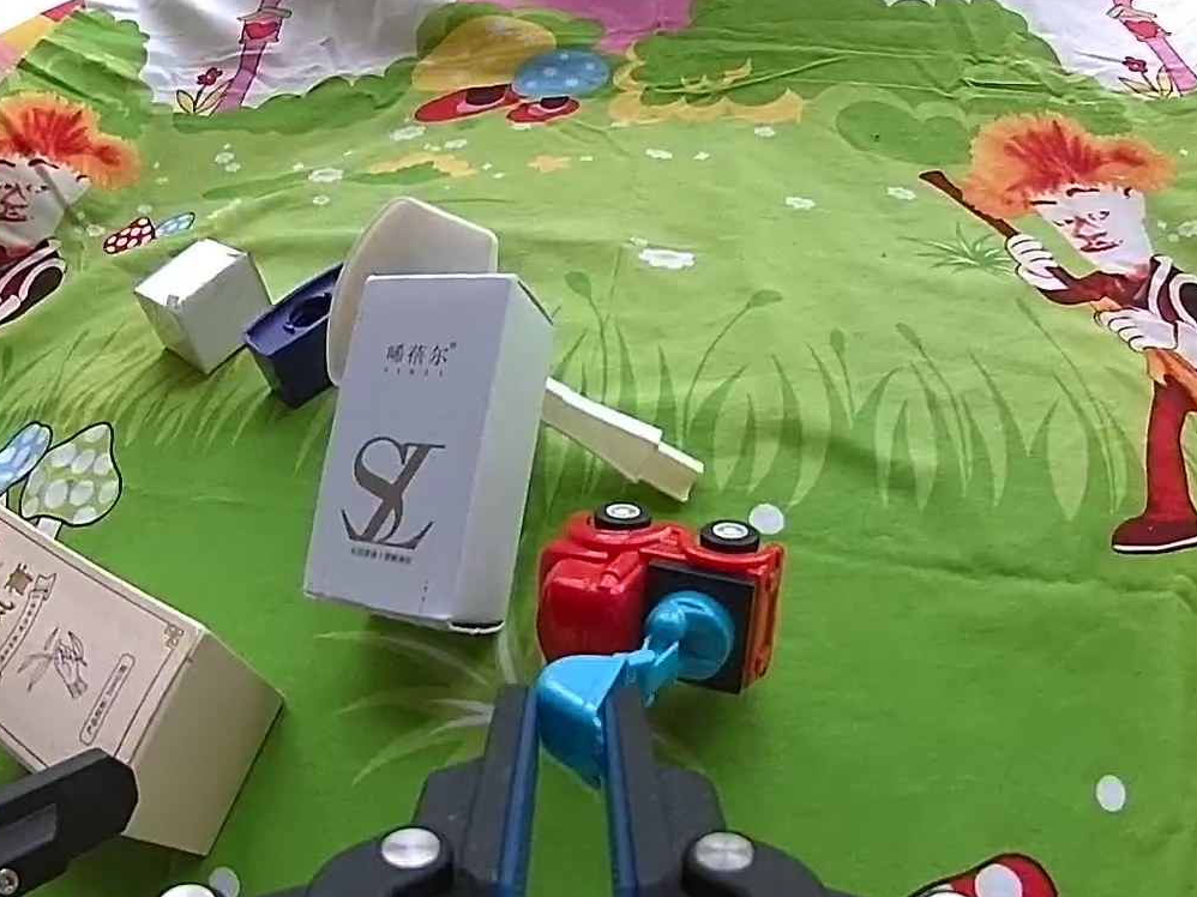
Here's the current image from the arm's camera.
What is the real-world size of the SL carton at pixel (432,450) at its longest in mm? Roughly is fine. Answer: 83 millimeters
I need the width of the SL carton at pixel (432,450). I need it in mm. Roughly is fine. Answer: 50 millimeters
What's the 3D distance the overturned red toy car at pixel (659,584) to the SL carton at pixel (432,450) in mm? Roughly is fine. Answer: 59 millimeters
